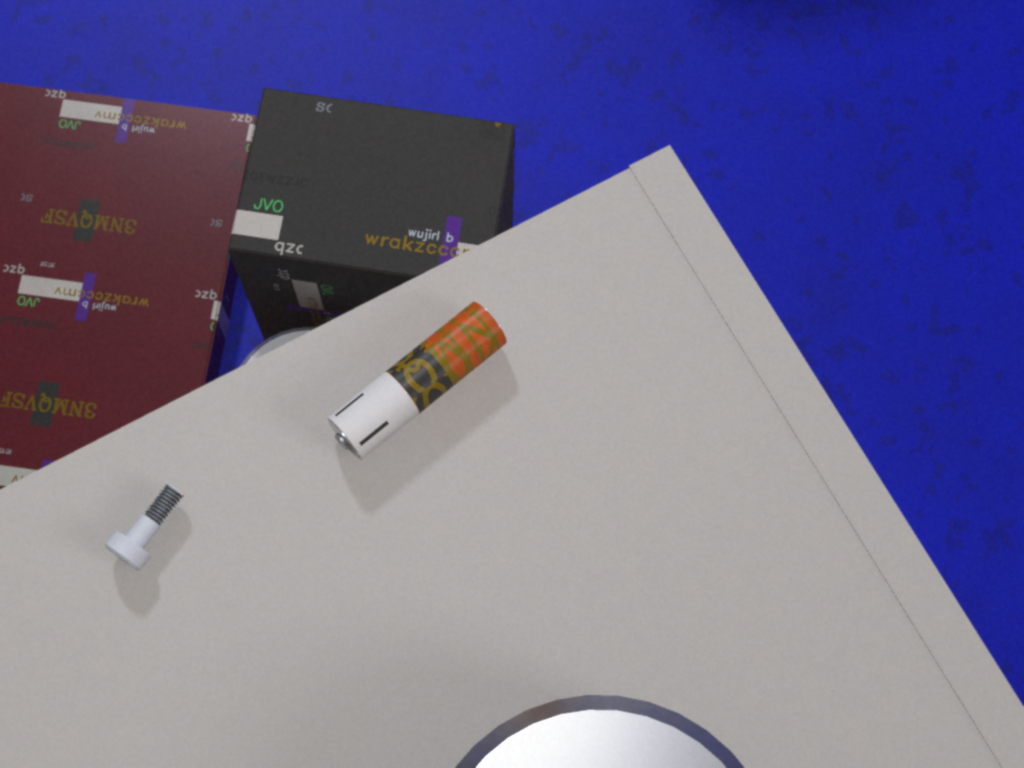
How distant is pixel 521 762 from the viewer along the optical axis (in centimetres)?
40.6

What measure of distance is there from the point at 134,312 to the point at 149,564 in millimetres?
342

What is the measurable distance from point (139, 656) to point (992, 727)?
217mm

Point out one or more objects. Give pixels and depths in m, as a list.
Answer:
- bolt [143,530]: 0.448 m

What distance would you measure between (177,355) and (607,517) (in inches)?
14.25

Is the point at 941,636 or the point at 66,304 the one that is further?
the point at 66,304

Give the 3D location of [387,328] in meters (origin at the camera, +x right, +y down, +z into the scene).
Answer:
(-0.034, -0.015, 0.474)

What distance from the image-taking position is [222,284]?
0.785m

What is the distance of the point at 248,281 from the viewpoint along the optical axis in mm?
656

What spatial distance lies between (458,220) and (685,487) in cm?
19.9

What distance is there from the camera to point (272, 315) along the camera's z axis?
27.18 inches

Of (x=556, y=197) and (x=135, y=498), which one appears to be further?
(x=556, y=197)

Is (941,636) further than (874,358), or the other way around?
(874,358)

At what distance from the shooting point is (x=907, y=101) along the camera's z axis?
33.13 inches

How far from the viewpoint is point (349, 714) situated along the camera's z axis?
1.455 feet

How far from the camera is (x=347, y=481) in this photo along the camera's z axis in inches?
18.16

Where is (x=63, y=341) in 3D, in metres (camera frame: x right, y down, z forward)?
(-0.198, -0.019, 0.775)

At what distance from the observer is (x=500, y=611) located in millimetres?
451
